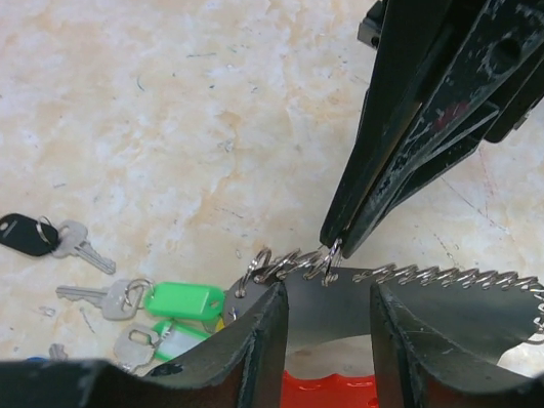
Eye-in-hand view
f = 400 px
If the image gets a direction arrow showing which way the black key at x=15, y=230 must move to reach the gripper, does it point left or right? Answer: right
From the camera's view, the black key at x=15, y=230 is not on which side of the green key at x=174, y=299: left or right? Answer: right
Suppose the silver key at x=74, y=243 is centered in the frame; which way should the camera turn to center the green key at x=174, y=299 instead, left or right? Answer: right
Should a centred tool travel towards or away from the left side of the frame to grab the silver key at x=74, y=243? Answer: towards
